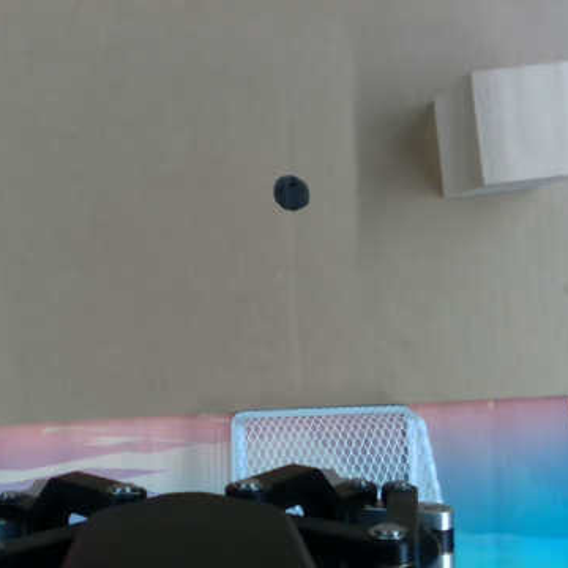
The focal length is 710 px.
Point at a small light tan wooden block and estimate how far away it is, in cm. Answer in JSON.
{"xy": [511, 115], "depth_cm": 38.2}
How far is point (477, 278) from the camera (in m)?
0.442
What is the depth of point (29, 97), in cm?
43.8
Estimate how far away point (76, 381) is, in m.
0.443
